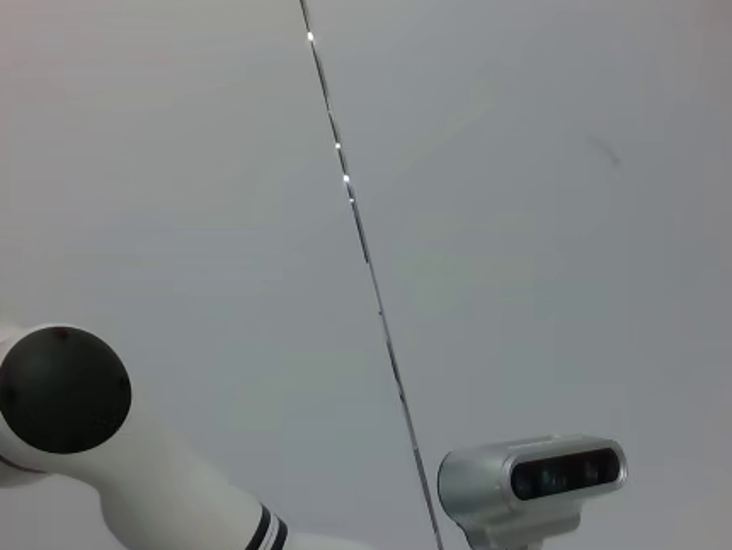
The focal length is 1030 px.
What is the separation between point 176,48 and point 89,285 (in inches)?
8.22

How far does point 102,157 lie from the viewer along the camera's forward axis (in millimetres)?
853

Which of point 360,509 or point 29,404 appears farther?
point 360,509

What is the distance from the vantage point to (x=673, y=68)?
3.135 feet

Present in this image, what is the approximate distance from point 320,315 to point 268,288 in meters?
0.05

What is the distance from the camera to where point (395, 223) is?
89.5 cm

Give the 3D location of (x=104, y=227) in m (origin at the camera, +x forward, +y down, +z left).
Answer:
(0.849, -0.039, 0.212)

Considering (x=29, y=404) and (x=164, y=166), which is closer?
(x=29, y=404)

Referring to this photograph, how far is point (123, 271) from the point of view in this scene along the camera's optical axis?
84.8 centimetres

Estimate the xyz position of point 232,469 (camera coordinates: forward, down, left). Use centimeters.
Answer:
(84.9, 16.0, 11.0)

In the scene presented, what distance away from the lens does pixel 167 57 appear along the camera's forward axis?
869 mm

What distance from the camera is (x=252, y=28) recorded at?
883 millimetres

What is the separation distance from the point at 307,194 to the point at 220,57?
13.5cm

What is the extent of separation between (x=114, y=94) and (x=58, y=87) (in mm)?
44

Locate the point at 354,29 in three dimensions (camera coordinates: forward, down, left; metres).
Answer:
(0.899, -0.212, 0.009)

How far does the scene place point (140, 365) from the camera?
843mm

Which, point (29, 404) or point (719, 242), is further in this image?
point (719, 242)

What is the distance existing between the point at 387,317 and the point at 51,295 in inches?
10.79

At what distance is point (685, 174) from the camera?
0.95 m

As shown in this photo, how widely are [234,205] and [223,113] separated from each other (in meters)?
0.08

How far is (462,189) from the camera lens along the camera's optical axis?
910 millimetres
